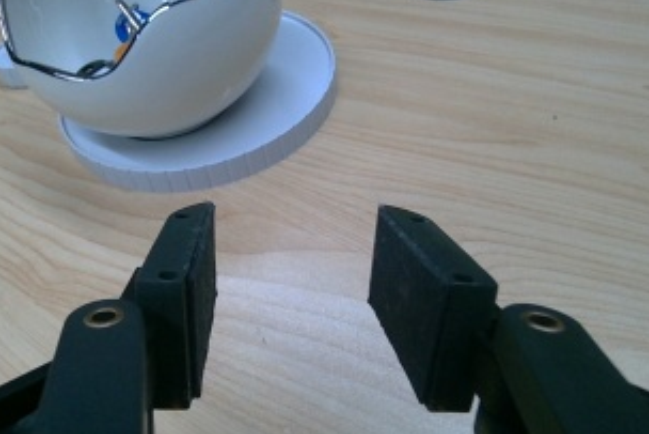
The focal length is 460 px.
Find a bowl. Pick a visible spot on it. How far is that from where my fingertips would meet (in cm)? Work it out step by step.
Where the fingertips would meet: pixel (293, 262), depth ≈ 11.2 cm
Bowl: pixel (137, 45), depth ≈ 17.6 cm
Ahead = object depth - fingertip depth = 17.6 - 11.2 = 6.4 cm
Right of the fingertips ≈ -5.4 cm
Down from the fingertips ≈ -7.8 cm
Distance = √(ahead² + right² + down²) = √(6.4² + (-5.4)² + (-7.8)²) = 11.4 cm
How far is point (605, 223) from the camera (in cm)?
19.1
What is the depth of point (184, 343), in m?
0.08
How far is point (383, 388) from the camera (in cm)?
16.3
